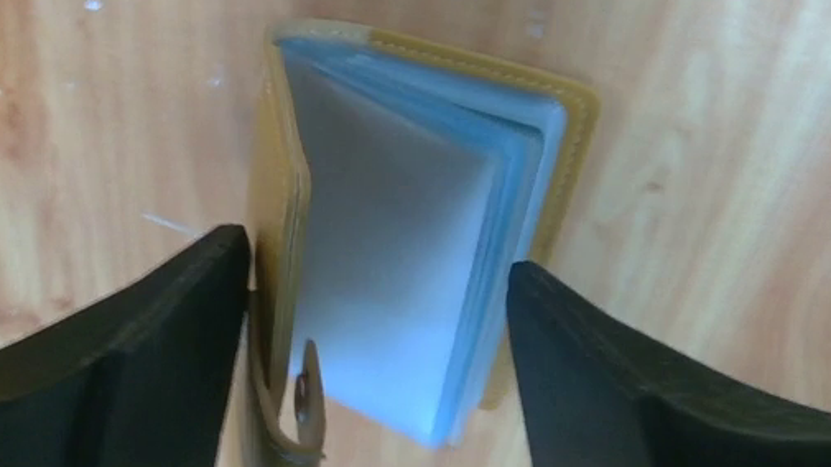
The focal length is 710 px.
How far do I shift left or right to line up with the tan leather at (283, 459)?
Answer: 0.6 inches to the left
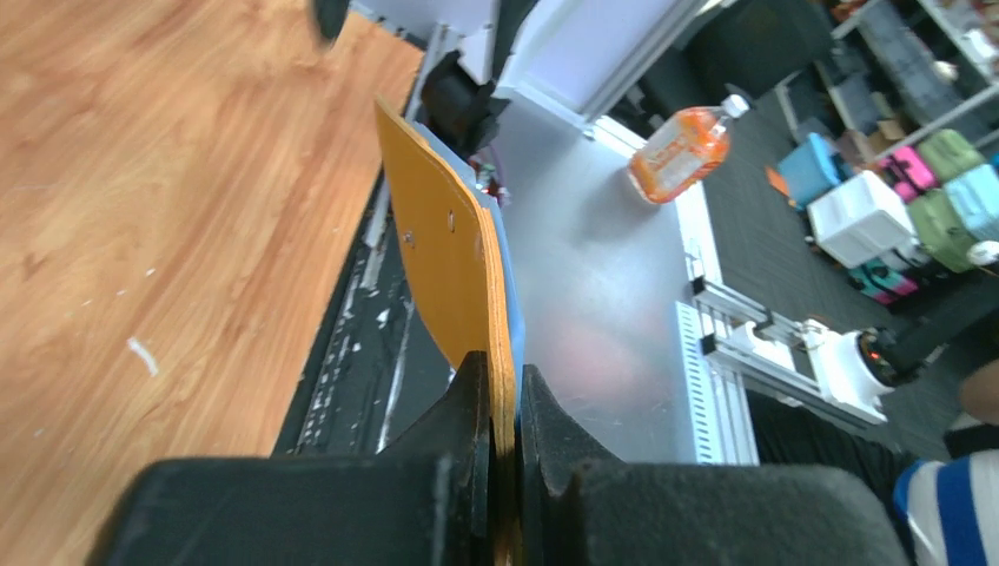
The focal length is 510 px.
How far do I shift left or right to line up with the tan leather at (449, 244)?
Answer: 0.6 inches to the left
